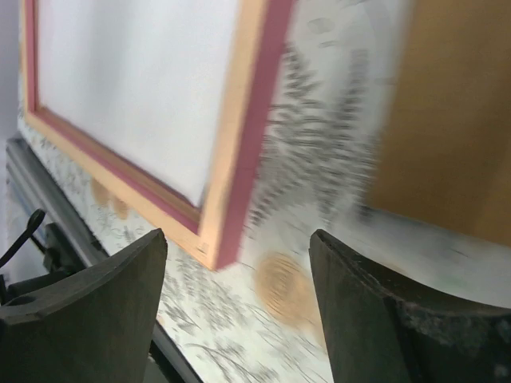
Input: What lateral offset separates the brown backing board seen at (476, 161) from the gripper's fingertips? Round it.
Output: 0.08 m right
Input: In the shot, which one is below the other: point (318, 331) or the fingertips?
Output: point (318, 331)
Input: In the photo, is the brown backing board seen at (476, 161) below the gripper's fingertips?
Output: no
